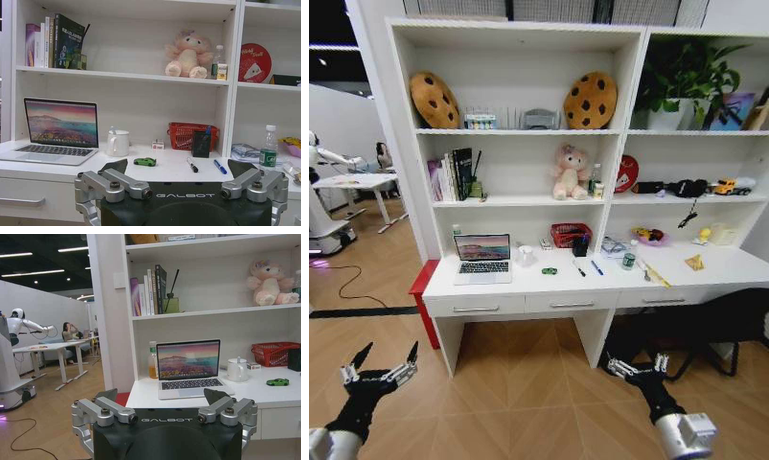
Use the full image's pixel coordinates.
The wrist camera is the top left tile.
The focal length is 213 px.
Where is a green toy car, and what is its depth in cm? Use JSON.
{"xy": [145, 162], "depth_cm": 76.4}
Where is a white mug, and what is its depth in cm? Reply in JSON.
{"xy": [117, 143], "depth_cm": 84.2}
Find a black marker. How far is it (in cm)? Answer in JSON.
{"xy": [192, 165], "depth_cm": 77.4}
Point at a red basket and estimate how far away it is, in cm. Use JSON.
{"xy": [187, 135], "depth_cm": 102.0}
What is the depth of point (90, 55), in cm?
116.5
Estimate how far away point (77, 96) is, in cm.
118.4
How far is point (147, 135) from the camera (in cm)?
120.0
